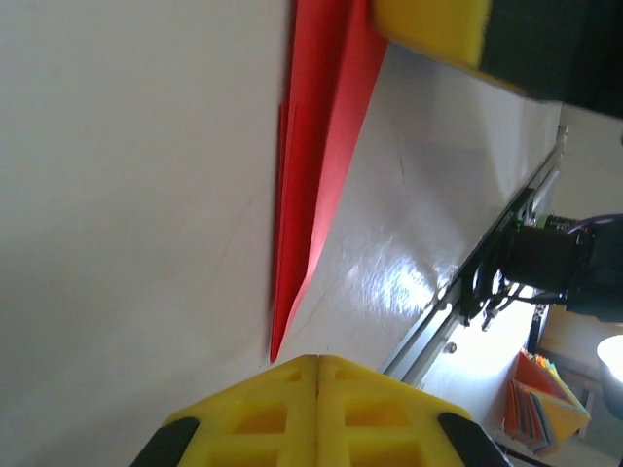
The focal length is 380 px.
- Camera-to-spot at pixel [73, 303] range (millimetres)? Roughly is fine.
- Roughly 93 millimetres.
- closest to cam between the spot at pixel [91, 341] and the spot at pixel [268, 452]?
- It looks like the spot at pixel [268, 452] is nearer.
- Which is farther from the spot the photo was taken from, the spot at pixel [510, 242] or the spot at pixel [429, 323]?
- The farther one is the spot at pixel [510, 242].
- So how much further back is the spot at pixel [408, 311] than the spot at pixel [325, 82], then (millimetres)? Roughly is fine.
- Estimated 123 millimetres.
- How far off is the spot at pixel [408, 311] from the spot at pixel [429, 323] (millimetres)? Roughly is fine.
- About 51 millimetres apart.
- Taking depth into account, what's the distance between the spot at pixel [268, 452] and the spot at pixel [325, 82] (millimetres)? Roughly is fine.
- The distance is about 116 millimetres.
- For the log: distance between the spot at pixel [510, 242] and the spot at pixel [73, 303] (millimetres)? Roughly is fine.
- 385 millimetres or so.
